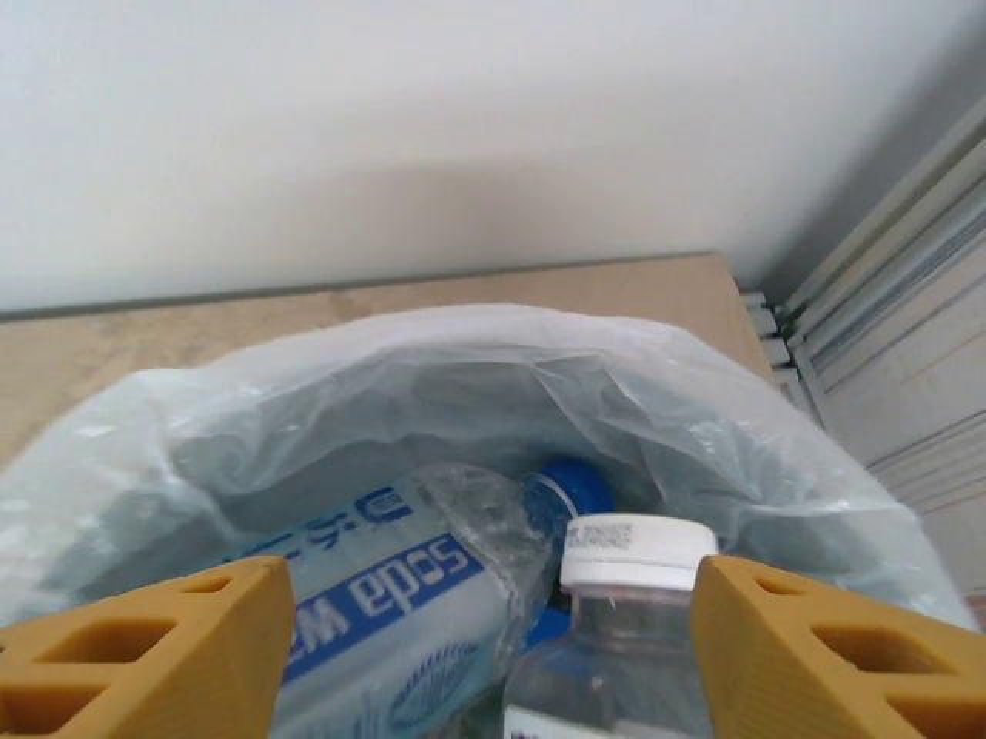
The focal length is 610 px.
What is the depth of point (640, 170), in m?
0.447
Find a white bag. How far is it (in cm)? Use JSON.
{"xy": [179, 465], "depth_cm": 16.6}
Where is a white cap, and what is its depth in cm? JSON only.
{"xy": [635, 550], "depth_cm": 14.7}
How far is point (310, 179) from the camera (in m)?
0.407
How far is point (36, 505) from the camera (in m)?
0.145
